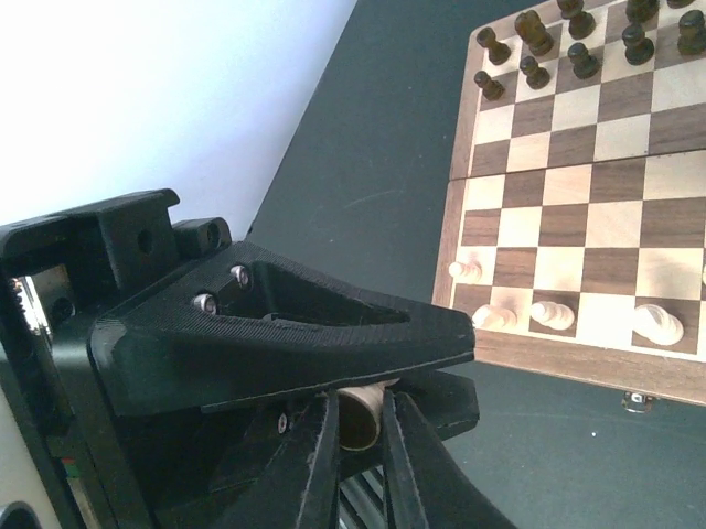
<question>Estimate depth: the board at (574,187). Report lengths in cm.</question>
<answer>That's 29.2 centimetres.</answer>
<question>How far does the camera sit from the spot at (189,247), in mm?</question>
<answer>It's about 129 millimetres away.</answer>
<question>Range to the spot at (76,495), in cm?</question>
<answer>About 9.8 centimetres from the camera.</answer>
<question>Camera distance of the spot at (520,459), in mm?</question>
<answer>The depth is 304 millimetres.</answer>
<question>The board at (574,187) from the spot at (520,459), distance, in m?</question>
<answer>Straight line: 0.193 metres.</answer>
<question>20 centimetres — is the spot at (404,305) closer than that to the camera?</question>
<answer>Yes.</answer>
